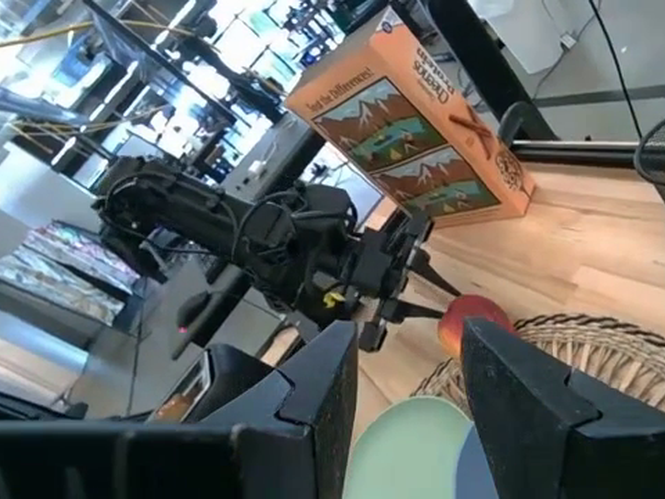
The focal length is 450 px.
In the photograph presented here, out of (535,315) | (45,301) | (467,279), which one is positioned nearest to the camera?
(535,315)

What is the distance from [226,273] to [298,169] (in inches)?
12.95

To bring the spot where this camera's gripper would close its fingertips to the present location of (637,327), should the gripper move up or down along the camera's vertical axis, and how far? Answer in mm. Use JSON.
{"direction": "down", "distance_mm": 50}

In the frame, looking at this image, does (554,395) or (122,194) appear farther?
(122,194)

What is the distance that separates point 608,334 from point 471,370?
14.55 inches

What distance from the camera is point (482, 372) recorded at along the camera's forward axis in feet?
0.291

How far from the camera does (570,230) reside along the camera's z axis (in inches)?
19.77

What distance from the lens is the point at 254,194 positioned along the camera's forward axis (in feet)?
3.818

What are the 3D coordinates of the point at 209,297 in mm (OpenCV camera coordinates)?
(-310, 122, 1170)

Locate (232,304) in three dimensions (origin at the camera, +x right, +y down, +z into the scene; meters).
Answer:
(-0.252, 0.139, 1.159)

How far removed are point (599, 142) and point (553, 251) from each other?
0.164 meters

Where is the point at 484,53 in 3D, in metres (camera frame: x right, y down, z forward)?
(0.527, -0.679, 1.499)

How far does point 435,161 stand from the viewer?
570 mm

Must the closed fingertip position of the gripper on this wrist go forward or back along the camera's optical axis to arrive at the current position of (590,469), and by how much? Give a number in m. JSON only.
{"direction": "back", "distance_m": 0.055}

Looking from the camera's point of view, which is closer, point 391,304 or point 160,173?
point 391,304

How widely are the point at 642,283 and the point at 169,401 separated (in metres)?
0.551

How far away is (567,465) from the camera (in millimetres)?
59

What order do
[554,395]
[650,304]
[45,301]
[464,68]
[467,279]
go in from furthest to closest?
[45,301], [464,68], [467,279], [650,304], [554,395]

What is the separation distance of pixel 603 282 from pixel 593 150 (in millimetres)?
198

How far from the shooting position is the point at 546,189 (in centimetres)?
57.6

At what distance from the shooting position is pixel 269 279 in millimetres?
620

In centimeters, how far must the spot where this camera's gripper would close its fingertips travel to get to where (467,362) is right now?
1.5

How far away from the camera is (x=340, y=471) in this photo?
0.264ft

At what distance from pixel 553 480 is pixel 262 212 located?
1.784 feet

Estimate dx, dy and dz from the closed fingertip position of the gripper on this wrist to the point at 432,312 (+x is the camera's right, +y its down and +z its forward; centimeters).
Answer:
(10.1, 5.7, 42.0)

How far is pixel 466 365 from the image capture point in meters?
0.100

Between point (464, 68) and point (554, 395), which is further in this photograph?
point (464, 68)
